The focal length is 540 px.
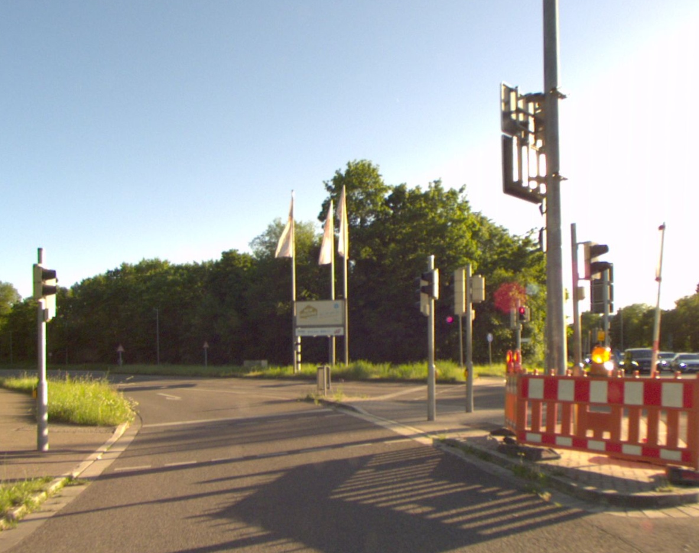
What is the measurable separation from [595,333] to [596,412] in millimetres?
33679

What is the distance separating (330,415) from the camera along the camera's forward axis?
1354cm

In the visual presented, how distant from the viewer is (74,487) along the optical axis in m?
7.02

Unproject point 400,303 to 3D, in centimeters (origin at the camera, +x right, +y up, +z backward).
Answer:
(467, -261, -4899)

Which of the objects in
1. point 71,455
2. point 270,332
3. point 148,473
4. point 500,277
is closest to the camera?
point 148,473

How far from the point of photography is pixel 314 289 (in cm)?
5946

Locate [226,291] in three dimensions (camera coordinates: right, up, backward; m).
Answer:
(-17.91, -2.52, -78.41)

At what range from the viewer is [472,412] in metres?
13.9

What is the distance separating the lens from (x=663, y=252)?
670 centimetres

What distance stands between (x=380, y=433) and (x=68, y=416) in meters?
8.19

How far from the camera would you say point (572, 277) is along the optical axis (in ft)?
29.1

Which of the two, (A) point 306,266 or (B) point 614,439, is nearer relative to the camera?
(B) point 614,439

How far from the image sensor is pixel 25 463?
856 cm

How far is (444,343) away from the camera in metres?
51.5

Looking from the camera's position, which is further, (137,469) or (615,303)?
(615,303)

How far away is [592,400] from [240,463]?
5177 millimetres

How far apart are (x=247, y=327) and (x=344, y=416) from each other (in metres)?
52.6

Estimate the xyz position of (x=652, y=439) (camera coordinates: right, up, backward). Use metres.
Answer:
(5.42, -2.90, -9.34)

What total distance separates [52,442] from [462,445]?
8.14m

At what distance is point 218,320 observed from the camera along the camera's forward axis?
67.0 metres

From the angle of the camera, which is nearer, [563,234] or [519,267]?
[563,234]

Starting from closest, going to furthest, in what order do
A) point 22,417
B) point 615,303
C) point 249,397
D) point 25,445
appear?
point 25,445, point 22,417, point 249,397, point 615,303

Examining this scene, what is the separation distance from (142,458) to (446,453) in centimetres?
526
